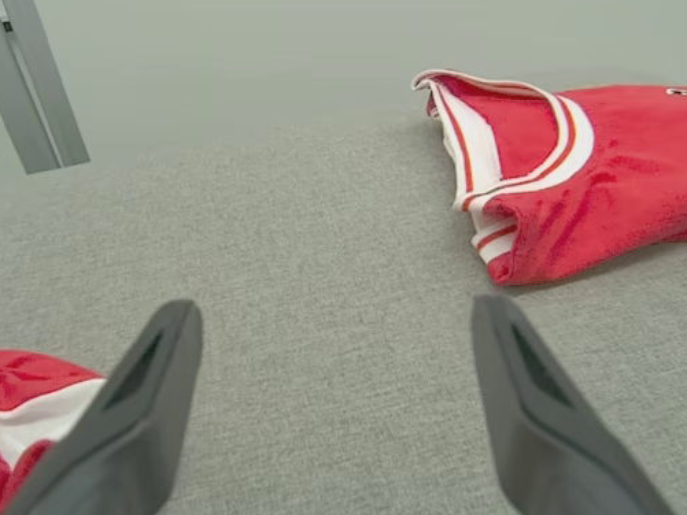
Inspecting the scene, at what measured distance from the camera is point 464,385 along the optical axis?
0.252 metres

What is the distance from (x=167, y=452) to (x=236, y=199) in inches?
12.01

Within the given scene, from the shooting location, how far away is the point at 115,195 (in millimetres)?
410

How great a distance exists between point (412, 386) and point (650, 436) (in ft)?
0.266

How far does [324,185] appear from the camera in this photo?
38.8 centimetres

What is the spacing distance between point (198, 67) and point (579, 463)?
2.423ft

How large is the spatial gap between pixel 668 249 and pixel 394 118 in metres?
0.220

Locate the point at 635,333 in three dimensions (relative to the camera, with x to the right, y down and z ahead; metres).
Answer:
(0.112, 0.029, 0.266)

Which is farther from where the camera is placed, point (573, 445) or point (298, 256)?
point (298, 256)

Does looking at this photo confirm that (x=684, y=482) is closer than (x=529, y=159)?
Yes

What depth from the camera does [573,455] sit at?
0.261ft

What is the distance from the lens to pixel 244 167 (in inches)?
16.71

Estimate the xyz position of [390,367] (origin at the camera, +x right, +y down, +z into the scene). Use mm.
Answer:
(18, 43, 262)

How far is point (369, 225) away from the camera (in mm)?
344

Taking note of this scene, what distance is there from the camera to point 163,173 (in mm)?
434

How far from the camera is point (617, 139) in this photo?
0.346m

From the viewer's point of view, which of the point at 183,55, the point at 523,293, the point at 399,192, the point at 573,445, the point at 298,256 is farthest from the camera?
the point at 183,55

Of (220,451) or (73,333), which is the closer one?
(220,451)

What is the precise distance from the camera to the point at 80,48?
0.716m

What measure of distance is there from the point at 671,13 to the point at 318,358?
778 mm

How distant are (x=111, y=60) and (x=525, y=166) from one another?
550 millimetres

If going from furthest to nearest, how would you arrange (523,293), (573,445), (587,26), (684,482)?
(587,26)
(523,293)
(684,482)
(573,445)

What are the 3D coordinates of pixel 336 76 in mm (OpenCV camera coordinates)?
(-9, -211, 790)
